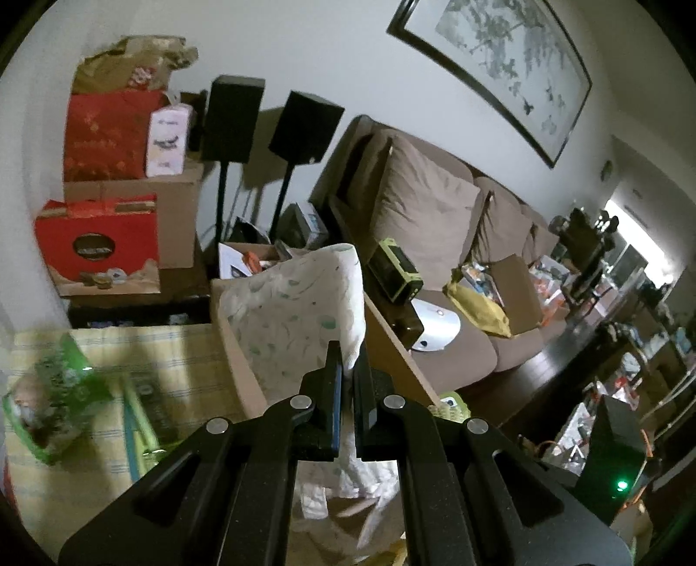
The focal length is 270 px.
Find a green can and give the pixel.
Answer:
(47, 400)

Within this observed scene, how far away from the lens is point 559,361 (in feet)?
6.195

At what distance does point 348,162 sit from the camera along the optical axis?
0.992m

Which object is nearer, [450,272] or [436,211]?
[436,211]

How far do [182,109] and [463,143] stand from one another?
4.114 ft

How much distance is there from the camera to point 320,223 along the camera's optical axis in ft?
3.237

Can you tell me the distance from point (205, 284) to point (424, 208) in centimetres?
77.0

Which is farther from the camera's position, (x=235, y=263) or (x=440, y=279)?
(x=440, y=279)

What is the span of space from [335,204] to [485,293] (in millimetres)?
732

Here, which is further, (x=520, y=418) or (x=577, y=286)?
(x=577, y=286)

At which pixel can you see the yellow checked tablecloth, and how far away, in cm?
(182, 353), 32.5 cm

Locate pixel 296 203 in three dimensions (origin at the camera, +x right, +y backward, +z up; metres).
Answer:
(-0.210, -1.092, 0.329)

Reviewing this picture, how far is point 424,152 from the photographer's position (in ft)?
3.041

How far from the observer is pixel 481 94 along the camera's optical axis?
969 millimetres

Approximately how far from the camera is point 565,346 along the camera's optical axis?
7.077ft

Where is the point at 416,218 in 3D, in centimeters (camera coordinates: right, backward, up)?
(25.2, -92.5, 22.3)

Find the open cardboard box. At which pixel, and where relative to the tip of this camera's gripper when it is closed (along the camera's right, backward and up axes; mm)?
(241, 372), offset (-110, -127, -61)

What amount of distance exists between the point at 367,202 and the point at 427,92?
588mm

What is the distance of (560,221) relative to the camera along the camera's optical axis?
2.016m

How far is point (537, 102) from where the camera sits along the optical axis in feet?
3.508
